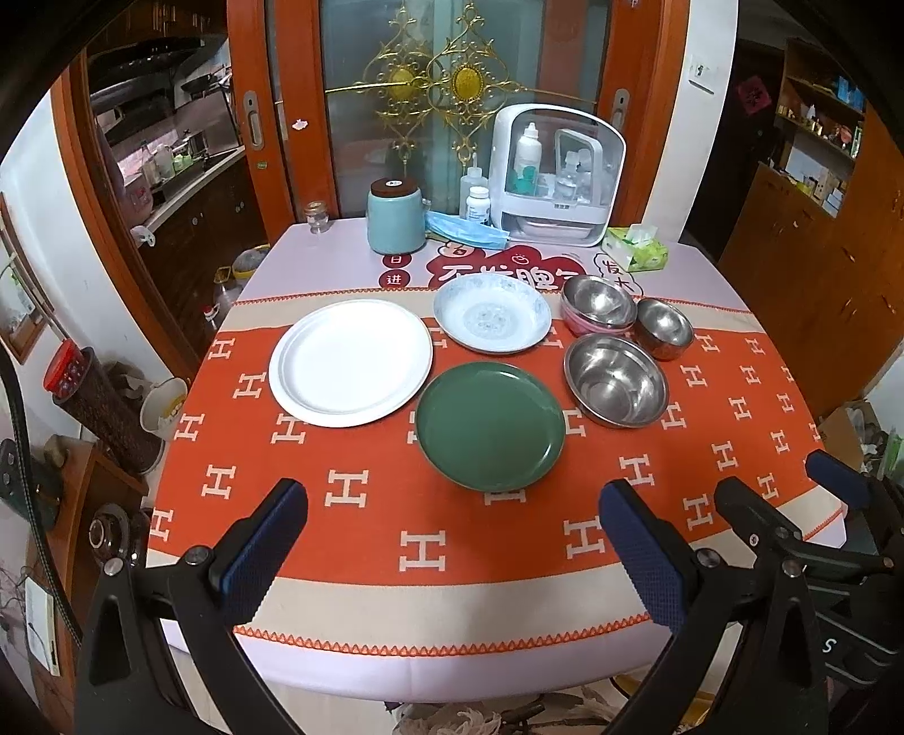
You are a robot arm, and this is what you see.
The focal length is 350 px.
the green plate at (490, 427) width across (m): 0.177
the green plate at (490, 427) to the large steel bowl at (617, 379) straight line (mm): 205
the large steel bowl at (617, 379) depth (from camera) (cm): 45.5
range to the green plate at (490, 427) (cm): 40.9
